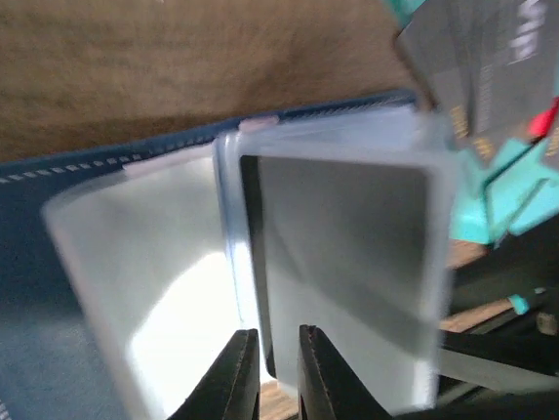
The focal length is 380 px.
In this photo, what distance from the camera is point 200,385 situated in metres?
0.064

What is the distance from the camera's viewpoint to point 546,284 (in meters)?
0.100

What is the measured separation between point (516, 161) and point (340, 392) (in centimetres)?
17.8

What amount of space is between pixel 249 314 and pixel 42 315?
62mm

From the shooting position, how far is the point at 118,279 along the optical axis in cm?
10.8

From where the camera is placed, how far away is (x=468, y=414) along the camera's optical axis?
0.237 feet

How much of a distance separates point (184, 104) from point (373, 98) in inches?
2.68

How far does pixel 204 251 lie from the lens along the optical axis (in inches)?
4.67

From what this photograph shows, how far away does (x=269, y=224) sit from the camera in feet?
0.366

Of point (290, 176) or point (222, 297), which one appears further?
point (222, 297)

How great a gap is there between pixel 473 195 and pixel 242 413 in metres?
0.162

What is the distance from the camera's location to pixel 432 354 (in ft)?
0.327

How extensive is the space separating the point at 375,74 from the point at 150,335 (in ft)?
0.379

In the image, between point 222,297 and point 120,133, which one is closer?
point 120,133

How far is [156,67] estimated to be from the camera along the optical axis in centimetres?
10.1

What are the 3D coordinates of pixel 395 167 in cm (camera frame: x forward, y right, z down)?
(7.6, 2.3, -0.8)

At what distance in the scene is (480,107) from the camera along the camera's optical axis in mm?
162

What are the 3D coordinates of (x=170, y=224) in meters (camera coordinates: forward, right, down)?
(0.110, -0.031, 0.004)

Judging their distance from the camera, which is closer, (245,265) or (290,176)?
(290,176)

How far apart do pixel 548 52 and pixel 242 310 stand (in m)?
0.173

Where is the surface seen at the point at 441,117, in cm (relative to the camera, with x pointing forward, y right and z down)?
(15.4, 6.5, -3.7)
